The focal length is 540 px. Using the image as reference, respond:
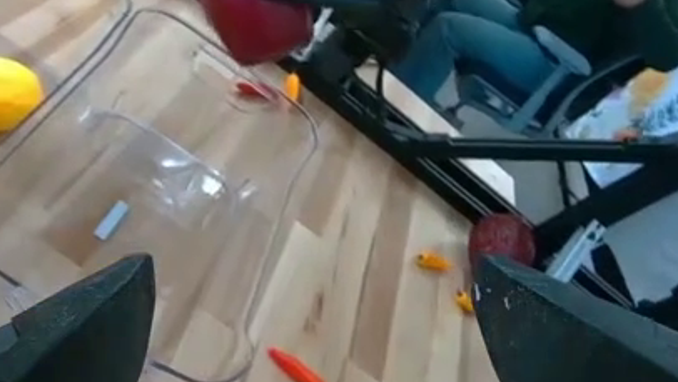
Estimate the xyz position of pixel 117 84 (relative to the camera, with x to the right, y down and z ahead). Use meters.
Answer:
(-0.203, -0.098, 0.473)

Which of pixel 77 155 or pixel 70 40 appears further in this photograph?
pixel 70 40

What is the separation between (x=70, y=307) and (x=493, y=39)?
6.063ft

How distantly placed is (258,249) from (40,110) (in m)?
0.213

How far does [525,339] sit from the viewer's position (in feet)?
0.305

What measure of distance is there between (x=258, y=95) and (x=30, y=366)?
555 millimetres

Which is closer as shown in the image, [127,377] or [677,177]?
[127,377]

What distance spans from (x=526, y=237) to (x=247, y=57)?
1.487ft

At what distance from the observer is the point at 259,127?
1.863ft

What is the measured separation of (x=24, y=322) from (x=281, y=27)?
26.5cm

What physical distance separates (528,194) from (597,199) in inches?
6.05

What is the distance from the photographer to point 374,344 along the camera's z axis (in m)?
0.503

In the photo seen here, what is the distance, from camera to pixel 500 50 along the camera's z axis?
1786 mm

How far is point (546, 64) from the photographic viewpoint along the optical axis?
1792mm

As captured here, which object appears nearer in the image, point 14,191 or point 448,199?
point 14,191

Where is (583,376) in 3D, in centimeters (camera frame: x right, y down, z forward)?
(3.4, 2.6, 8.0)

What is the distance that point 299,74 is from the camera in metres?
0.657

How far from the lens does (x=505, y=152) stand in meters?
0.673

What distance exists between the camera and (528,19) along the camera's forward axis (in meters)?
1.752

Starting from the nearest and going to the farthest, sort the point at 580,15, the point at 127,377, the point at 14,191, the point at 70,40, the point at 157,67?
the point at 127,377 → the point at 14,191 → the point at 70,40 → the point at 157,67 → the point at 580,15

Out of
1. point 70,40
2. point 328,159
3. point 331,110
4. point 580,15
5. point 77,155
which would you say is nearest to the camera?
point 77,155

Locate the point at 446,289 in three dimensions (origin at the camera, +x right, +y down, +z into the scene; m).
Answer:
(0.117, 0.109, 0.621)

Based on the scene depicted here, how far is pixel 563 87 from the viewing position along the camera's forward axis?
181.7cm
